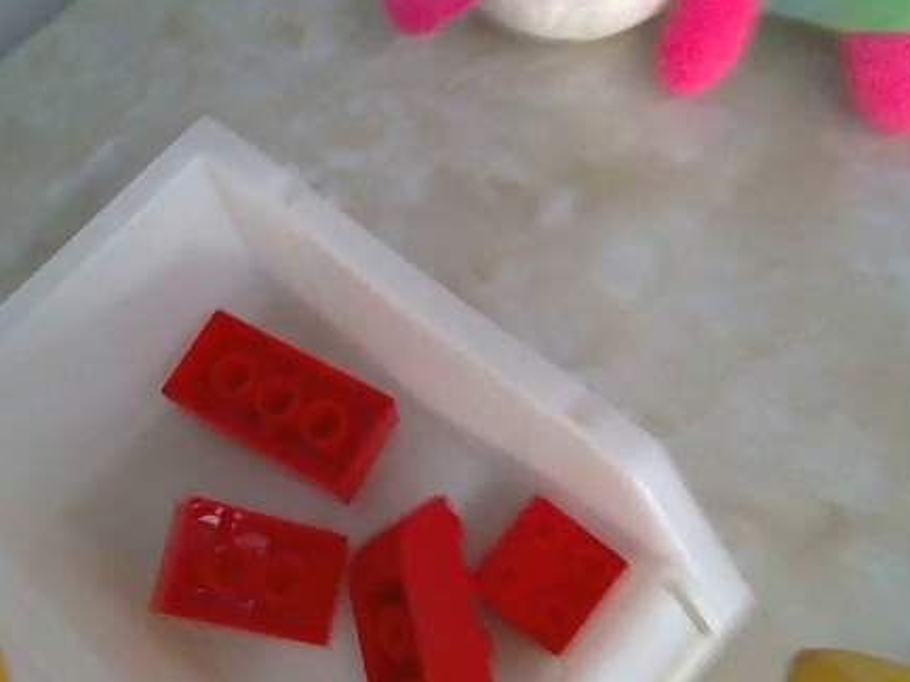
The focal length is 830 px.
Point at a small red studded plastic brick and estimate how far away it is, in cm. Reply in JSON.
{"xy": [253, 386], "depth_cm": 24.5}
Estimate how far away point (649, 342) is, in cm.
26.2
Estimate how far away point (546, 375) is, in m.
0.181
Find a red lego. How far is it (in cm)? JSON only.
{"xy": [426, 645], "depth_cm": 20.5}
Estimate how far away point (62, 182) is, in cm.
31.2
